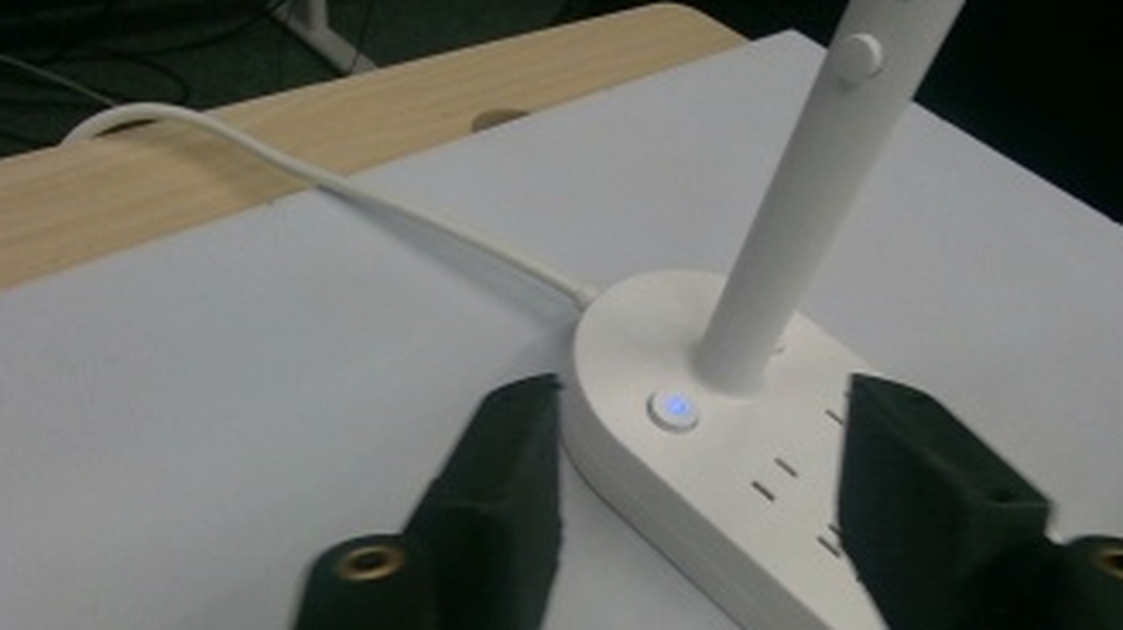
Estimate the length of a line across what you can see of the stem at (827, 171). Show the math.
Physical size ≈ 2.1 cm
Endpoints: (784, 148), (860, 189)
Apparent size = √((860 − 784)² + (189 − 148)²) = 86 px
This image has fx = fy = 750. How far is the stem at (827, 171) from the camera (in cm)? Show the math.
Depth = focal length × physical size ÷ apparent size = 750 × 2.1 ÷ 86 = 18.3 cm
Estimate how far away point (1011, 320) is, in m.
0.361
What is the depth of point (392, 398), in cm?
24.4
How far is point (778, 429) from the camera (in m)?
0.234
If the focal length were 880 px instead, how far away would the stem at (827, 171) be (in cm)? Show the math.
Depth = focal length × physical size ÷ apparent size = 880 × 2.1 ÷ 86 = 21.5 cm
